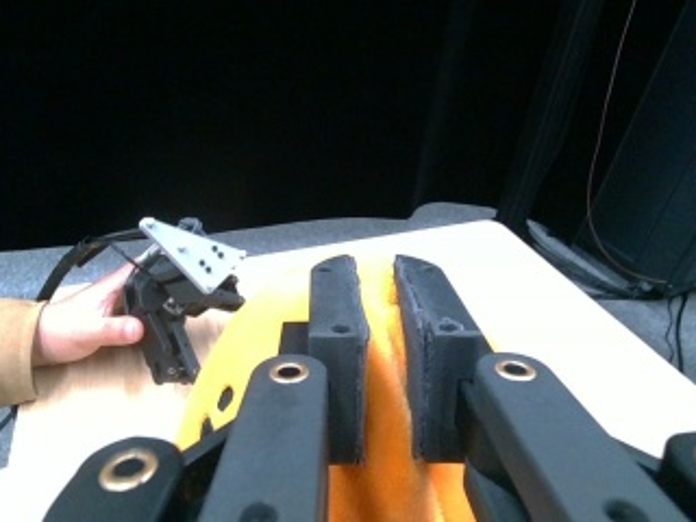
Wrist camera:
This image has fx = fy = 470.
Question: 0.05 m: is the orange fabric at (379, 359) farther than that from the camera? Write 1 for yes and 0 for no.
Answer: 1

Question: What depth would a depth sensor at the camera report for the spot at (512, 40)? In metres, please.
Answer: 1.46 m, roughly.

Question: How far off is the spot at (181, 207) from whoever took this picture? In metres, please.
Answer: The depth is 1.43 m.

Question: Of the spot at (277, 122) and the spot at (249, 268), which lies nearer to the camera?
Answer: The spot at (249, 268) is nearer the lens.

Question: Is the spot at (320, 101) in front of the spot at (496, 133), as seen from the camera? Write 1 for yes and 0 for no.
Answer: 1

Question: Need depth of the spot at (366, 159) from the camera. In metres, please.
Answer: I'd estimate 1.54 m.

